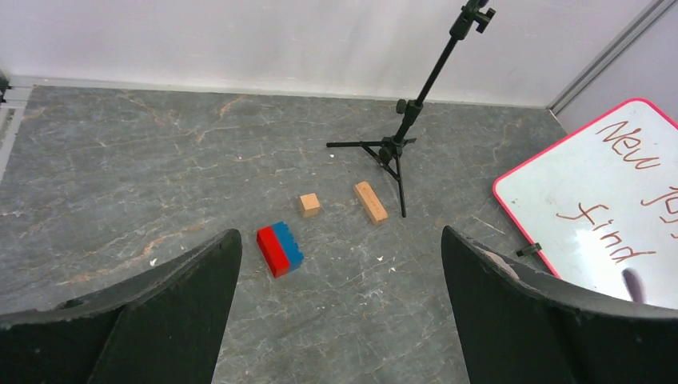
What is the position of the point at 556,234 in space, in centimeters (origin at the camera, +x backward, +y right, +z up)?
(-59.1, 36.4, -7.2)

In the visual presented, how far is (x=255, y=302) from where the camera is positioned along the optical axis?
45.0cm

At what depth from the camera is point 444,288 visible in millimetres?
534

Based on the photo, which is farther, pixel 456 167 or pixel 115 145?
pixel 456 167

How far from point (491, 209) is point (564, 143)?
0.568ft

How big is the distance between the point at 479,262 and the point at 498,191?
0.593 m

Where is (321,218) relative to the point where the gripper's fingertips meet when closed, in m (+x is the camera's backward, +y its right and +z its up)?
(-0.394, -0.035, -0.020)

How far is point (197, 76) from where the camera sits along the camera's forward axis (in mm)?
619

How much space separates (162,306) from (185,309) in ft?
0.043

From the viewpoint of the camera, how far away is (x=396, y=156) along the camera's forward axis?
1.918 feet

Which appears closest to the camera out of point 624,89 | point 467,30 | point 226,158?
point 467,30

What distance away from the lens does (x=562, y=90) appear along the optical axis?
0.885 meters

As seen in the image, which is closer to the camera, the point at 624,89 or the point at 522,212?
the point at 522,212

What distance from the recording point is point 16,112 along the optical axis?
0.506 metres

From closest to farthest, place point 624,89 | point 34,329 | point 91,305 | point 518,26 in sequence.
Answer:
1. point 34,329
2. point 91,305
3. point 518,26
4. point 624,89

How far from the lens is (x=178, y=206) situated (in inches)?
19.39

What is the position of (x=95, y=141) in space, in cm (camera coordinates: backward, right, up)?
(-51.4, -37.4, 7.8)

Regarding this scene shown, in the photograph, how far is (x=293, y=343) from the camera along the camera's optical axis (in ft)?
1.430

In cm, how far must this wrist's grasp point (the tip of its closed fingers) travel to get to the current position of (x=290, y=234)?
34.4

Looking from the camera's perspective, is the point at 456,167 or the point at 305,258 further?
the point at 456,167

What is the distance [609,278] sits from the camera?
546 millimetres

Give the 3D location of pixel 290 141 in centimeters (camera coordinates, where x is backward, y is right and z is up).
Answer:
(-61.2, -9.5, 9.2)

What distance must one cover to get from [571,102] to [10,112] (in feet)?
3.805

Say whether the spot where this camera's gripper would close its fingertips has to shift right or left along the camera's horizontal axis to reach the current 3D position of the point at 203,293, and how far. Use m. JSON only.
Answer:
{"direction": "left", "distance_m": 0.042}

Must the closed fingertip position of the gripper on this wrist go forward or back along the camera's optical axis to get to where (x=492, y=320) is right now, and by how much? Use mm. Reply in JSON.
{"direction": "back", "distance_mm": 51}

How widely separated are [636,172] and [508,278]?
25.78 inches

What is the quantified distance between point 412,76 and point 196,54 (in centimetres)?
42.4
